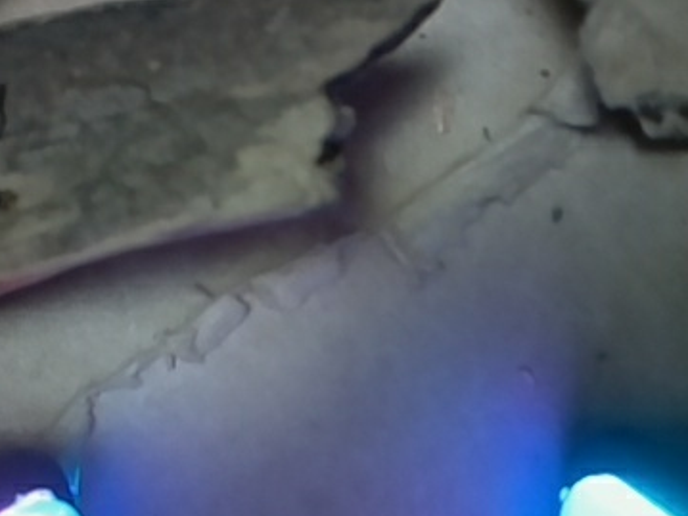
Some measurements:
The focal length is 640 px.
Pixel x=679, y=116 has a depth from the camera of 5.8 centimetres.
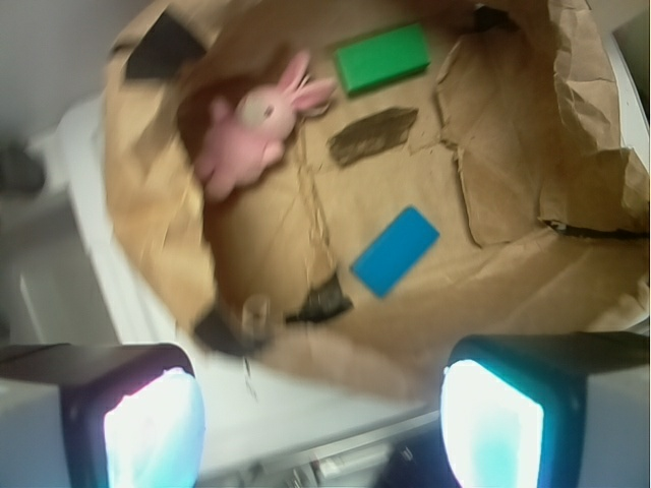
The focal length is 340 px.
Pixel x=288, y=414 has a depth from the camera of 24.4 centimetres.
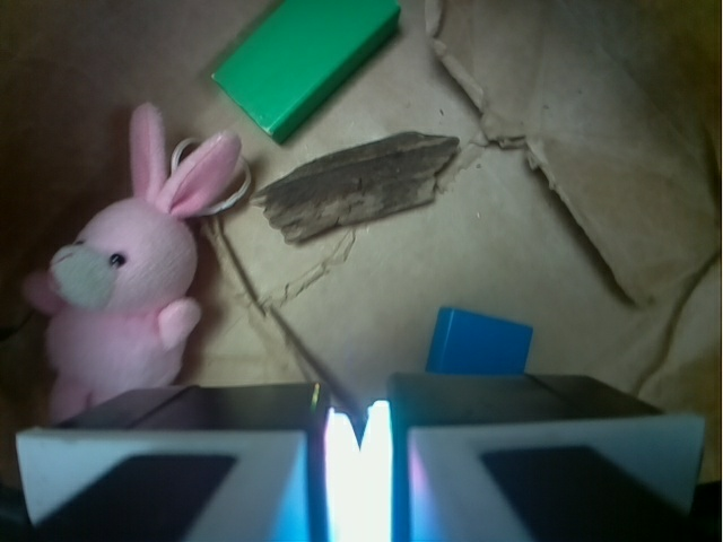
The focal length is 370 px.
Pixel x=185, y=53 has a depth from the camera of 12.4 centimetres.
